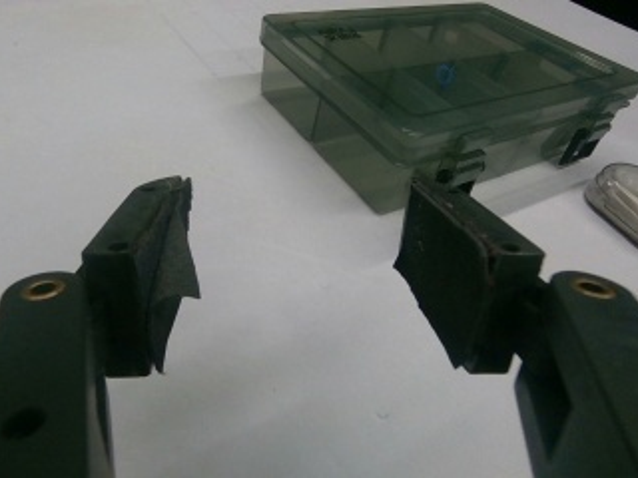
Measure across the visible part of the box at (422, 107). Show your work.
Actual size ~ 21.4 cm
Endpoints: (283, 115), (635, 96)
Size in pixels = sqrt((635 - 283)**2 + (115 - 96)**2) = 353 px
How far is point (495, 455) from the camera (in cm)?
14.3
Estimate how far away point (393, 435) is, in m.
0.143
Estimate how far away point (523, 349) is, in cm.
7.9
